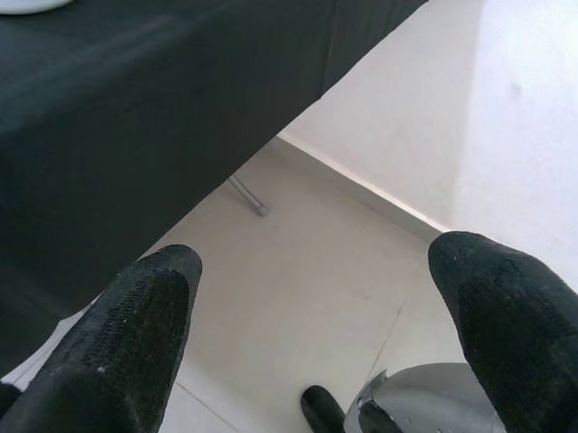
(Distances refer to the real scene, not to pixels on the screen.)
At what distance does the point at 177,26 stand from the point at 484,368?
0.190 metres

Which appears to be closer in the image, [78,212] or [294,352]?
[78,212]

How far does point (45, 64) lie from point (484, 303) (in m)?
0.176

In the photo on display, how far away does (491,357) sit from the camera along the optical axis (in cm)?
7.3

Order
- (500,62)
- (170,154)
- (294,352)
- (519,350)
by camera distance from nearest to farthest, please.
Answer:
(519,350), (170,154), (500,62), (294,352)

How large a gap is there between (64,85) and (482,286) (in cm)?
16.5

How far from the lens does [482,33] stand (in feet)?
2.040

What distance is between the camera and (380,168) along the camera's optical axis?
935mm

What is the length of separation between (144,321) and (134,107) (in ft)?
0.437

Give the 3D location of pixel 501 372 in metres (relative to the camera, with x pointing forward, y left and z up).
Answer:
(0.071, -0.041, -0.030)

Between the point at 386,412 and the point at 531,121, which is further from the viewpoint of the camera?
the point at 531,121

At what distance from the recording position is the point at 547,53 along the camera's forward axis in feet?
1.936

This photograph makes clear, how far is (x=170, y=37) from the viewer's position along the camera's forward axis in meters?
0.179

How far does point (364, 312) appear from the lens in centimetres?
93.8

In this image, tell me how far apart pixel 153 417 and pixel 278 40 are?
0.229 meters

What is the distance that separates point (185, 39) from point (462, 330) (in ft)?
0.580

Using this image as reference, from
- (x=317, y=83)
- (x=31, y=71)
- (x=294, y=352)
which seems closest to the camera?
(x=31, y=71)

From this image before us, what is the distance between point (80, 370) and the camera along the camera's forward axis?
0.186 feet

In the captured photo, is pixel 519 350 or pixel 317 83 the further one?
pixel 317 83

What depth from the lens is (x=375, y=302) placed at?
958mm

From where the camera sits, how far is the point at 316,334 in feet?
2.939

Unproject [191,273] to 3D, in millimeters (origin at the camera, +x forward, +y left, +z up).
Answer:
(92, 24, -14)

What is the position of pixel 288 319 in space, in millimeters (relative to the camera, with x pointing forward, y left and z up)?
(908, 3, -253)
